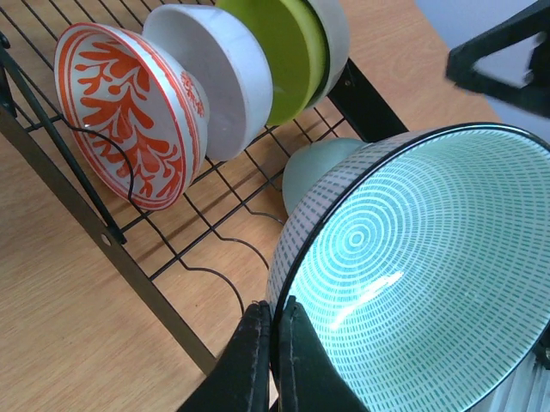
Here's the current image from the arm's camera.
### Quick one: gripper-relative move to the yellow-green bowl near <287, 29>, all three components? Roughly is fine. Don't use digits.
right: one centimetre, up: eight centimetres and forward: twenty-one centimetres

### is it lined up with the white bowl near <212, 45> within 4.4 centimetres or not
no

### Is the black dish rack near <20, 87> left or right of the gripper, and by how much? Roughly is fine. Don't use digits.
left: twelve centimetres

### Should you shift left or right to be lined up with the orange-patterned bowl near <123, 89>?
left

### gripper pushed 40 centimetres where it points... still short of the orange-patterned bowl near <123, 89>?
no

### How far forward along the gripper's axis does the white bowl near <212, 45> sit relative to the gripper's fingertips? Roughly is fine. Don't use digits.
fifteen centimetres

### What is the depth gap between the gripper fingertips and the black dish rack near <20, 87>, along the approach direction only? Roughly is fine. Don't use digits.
nine centimetres

